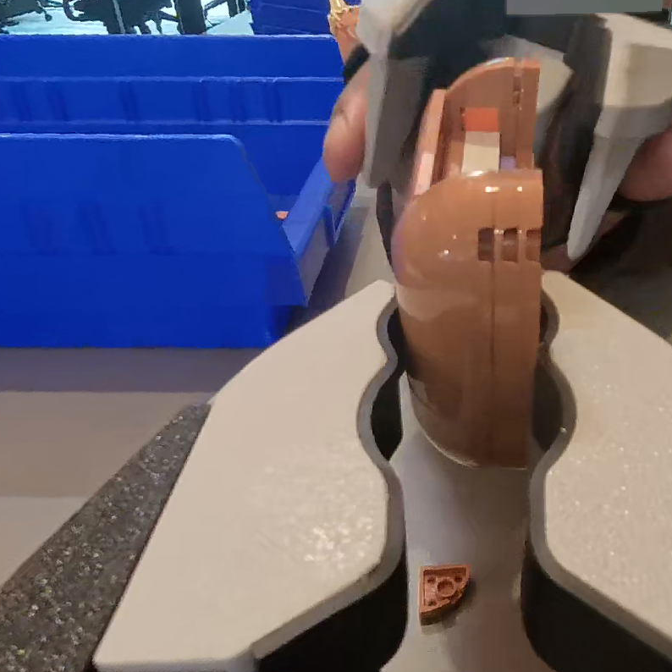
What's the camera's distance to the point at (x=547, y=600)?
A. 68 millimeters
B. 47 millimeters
A
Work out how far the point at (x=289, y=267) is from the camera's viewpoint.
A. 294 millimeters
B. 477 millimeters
A
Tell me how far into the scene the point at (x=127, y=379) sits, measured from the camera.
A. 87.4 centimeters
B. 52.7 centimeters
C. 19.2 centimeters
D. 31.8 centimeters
D
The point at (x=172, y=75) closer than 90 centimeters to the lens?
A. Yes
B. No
A
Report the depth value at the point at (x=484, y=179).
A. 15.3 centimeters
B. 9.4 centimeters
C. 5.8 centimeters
B
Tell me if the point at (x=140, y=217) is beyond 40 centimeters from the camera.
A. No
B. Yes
A
